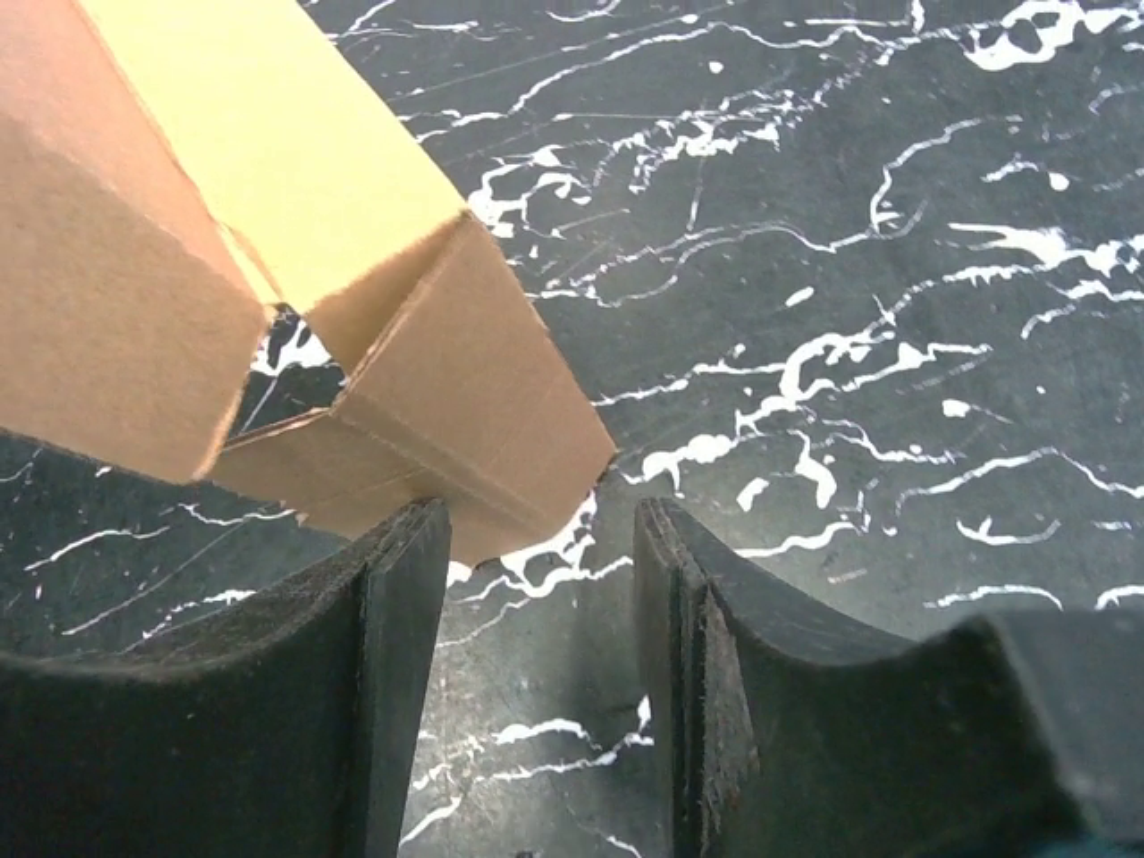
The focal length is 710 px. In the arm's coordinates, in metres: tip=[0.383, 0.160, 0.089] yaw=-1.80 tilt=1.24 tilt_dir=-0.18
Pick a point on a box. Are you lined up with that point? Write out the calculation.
Box: at (204, 170)
Spot straight below the gripper: (574, 571)
Error right in the picture ≈ -0.038 m
Error up in the picture ≈ 0.036 m
Picture right, in the arm's axes = (cos(yaw), sin(yaw)) = (cos(-1.80), sin(-1.80)) = (-0.227, -0.974)
Picture up, in the arm's axes = (-sin(yaw), cos(yaw)) = (0.974, -0.227)
Move = error right × picture right + error up × picture up = -0.038 × (-0.227, -0.974) + 0.036 × (0.974, -0.227) = (0.044, 0.029) m
Target = tip + move = (0.383, 0.160) + (0.044, 0.029) = (0.427, 0.189) m
Distance to move = √(0.044² + 0.029²) = 0.053 m
Lined up (within 0.02 m)? 0.053 ≥ 0.02, so no
